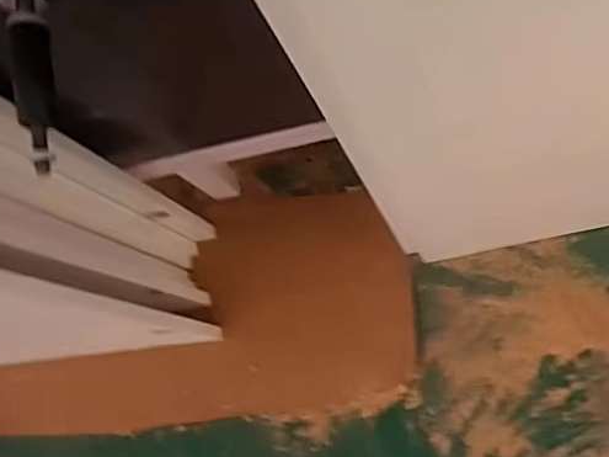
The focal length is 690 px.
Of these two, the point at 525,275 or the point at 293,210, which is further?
the point at 293,210

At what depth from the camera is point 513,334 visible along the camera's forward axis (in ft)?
3.057

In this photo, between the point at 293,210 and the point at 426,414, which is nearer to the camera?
the point at 426,414

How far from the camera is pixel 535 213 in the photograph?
0.751 m

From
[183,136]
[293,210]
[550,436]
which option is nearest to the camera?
[550,436]

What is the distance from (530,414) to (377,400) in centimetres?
21.5

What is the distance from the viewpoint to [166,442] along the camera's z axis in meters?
1.038

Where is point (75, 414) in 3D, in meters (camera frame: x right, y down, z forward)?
(-0.358, 0.293, 1.090)

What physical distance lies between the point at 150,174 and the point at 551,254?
55.9 centimetres

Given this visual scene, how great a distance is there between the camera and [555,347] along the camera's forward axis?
36.24 inches

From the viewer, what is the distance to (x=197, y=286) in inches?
41.62

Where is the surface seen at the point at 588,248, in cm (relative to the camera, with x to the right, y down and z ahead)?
(39.5, 2.7, 92.9)

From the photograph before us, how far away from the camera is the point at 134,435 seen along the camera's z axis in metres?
1.039

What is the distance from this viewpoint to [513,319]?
0.936m

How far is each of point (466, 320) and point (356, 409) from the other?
203mm

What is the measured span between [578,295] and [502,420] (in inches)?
8.00

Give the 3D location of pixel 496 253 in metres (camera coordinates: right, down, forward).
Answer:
(0.275, 0.035, 0.965)

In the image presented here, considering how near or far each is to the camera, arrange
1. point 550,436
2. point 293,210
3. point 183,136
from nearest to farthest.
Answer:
point 550,436 < point 183,136 < point 293,210

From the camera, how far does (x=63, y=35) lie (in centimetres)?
83.9

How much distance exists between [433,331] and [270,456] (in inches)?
11.75

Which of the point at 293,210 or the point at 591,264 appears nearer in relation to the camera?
the point at 591,264

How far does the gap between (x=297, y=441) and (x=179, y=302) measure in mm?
262

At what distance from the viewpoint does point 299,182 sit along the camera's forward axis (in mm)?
1105
